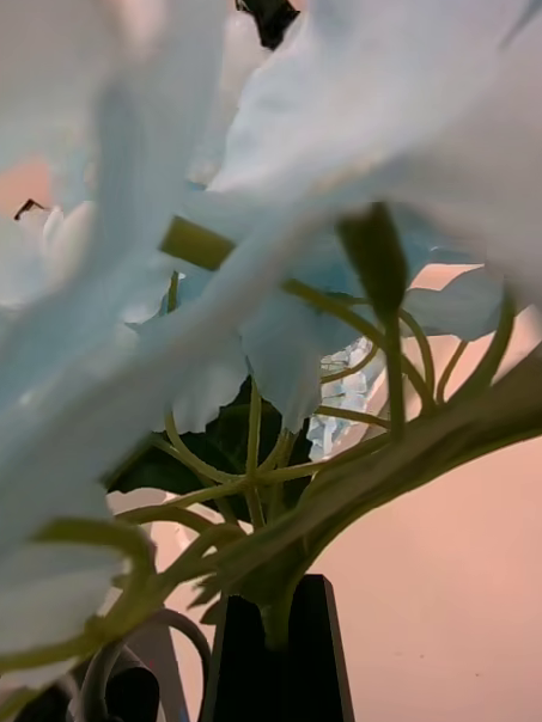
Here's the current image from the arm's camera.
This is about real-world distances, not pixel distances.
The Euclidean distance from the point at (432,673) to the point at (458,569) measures 8.3 cm.
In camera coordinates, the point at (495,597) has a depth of 36.7 cm.
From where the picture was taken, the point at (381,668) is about 41.1 cm away.
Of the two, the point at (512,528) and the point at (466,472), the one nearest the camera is the point at (512,528).
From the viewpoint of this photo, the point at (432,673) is 37.6 cm away.
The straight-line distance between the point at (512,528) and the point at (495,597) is 5.5 cm.
